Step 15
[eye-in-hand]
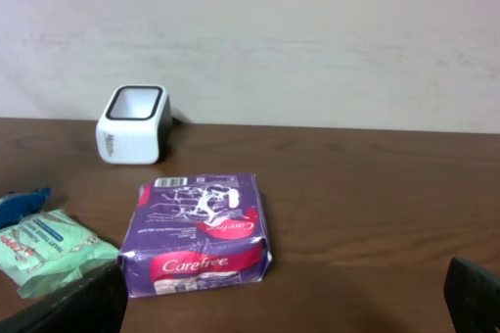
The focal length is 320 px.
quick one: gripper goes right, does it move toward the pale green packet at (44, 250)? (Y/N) N
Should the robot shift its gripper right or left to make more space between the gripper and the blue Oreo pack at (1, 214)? right
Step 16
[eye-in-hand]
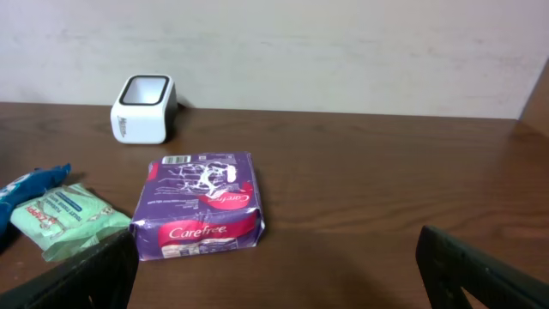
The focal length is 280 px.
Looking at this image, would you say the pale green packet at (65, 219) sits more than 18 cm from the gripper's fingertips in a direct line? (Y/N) Y
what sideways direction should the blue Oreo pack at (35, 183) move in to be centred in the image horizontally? right
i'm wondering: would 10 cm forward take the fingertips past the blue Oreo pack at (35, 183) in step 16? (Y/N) N
